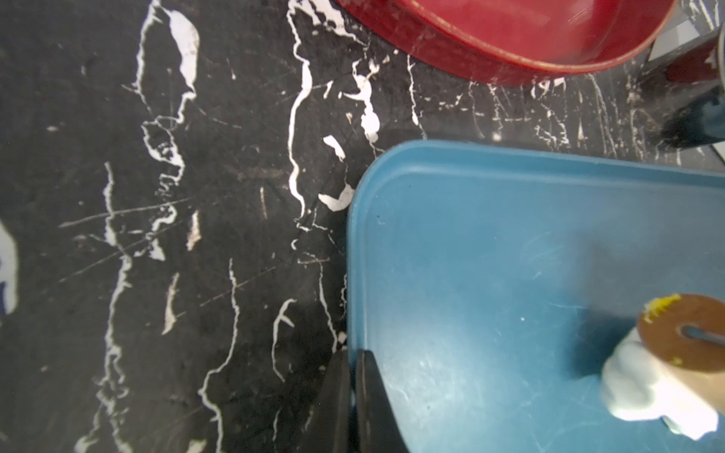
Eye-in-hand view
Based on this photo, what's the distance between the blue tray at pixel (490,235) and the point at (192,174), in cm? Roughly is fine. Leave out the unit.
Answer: 13
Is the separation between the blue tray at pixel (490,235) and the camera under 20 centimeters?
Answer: Yes
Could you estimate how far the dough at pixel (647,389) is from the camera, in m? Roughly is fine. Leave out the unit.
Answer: 0.11
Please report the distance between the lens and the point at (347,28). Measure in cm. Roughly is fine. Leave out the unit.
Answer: 11
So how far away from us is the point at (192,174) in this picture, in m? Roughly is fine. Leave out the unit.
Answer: 0.09
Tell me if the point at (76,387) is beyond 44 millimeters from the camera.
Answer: Yes
